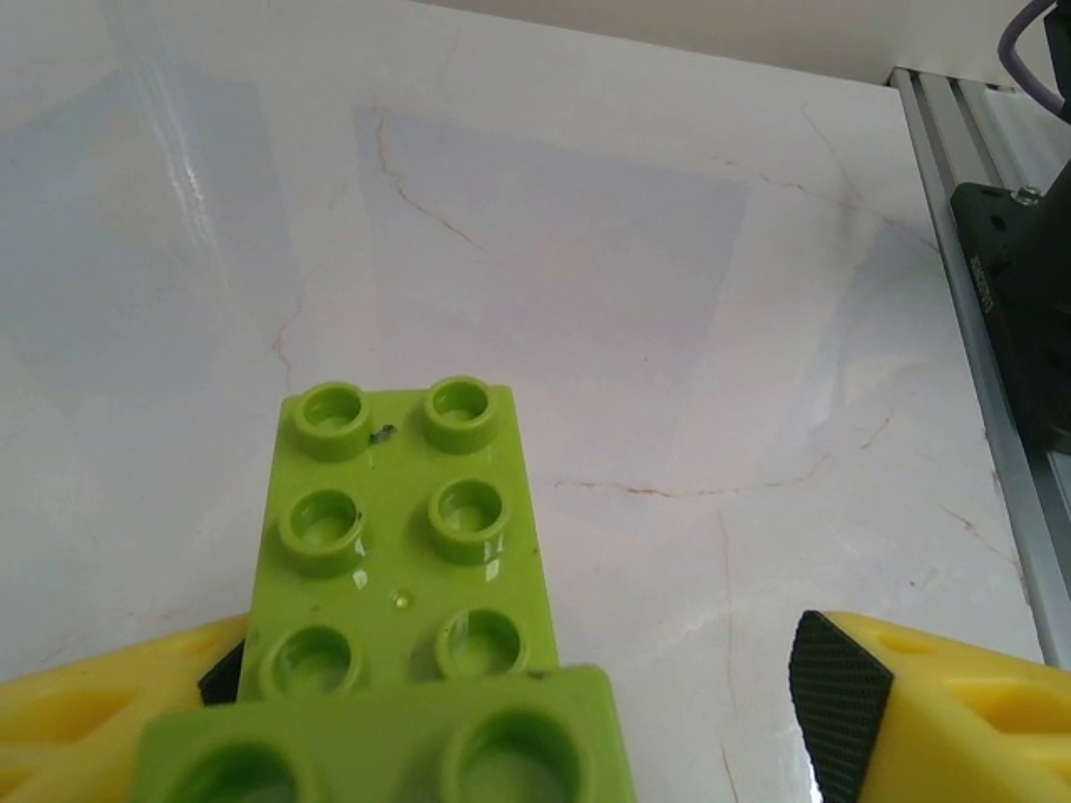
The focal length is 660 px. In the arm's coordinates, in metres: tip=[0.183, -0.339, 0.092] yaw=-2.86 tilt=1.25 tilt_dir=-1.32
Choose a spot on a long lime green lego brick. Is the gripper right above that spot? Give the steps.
Long lime green lego brick: pixel (399, 531)
Spot straight below the gripper: (547, 645)
Offset right in the image ≈ -0.019 m
Offset up in the image ≈ 0.003 m
Image right, in the arm's axes = (cos(yaw), sin(yaw)) = (cos(-2.86), sin(-2.86)) = (-0.961, -0.278)
Image up, in the arm's axes = (-sin(yaw), cos(yaw)) = (0.278, -0.961)
Move = offset right * image right + offset up * image up = -0.019 * (-0.961, -0.278) + 0.003 * (0.278, -0.961) = (0.019, 0.002) m
New position = tip + move = (0.183, -0.339) + (0.019, 0.002) = (0.202, -0.337) m
Distance to move = sqrt(0.019^2 + 0.002^2) = 0.019 m
Lined up (within 0.02 m)? 0.019 < 0.02, so yes
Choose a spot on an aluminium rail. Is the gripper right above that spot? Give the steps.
Aluminium rail: pixel (976, 335)
Spot straight below the gripper: (547, 645)
Offset right in the image ≈ 0.197 m
Offset up in the image ≈ 0.182 m
Image right, in the arm's axes = (cos(yaw), sin(yaw)) = (cos(-2.86), sin(-2.86)) = (-0.961, -0.278)
Image up, in the arm's axes = (-sin(yaw), cos(yaw)) = (0.278, -0.961)
Move = offset right * image right + offset up * image up = 0.197 * (-0.961, -0.278) + 0.182 * (0.278, -0.961) = (-0.139, -0.230) m
New position = tip + move = (0.183, -0.339) + (-0.139, -0.230) = (0.044, -0.569) m
Distance to move = sqrt((-0.139)^2 + (-0.230)^2) = 0.269 m
Lined up (within 0.02 m)? 0.269 >= 0.02, so no
